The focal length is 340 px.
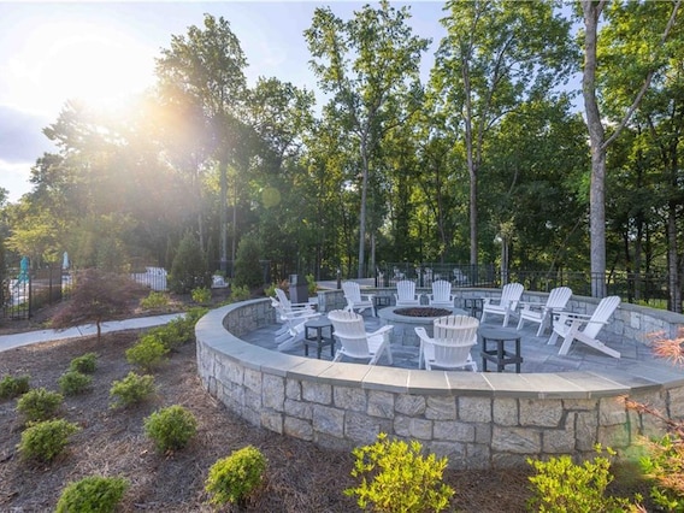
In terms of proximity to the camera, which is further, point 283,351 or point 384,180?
point 384,180

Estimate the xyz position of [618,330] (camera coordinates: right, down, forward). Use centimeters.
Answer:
(503, 134, 600)

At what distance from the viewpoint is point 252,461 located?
7.12 feet

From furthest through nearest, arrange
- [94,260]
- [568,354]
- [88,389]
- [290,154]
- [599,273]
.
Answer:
[290,154], [94,260], [599,273], [568,354], [88,389]

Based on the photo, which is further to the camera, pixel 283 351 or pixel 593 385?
pixel 283 351

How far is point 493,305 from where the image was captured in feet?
25.3

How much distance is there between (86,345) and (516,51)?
1670 centimetres

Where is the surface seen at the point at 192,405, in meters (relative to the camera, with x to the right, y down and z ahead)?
(-1.48, 1.48, 3.48)

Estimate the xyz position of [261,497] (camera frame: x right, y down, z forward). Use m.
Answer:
(-0.50, 1.52, 2.17)

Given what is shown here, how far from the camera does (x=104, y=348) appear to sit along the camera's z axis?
18.6ft

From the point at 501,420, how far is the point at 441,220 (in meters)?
19.6

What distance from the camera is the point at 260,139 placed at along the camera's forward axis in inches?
766

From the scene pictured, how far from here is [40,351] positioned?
18.5 ft

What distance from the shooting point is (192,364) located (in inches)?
189

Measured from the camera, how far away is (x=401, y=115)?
59.1ft

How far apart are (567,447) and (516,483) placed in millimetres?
466

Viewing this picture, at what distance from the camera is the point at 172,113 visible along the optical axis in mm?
17484

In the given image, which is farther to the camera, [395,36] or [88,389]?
[395,36]

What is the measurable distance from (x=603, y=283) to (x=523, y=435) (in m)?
7.04

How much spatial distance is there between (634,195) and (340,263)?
16656 millimetres

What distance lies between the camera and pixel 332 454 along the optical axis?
2.60 metres

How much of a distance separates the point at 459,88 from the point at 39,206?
2479 centimetres

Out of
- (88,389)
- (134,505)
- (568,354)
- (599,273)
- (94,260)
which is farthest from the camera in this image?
(94,260)
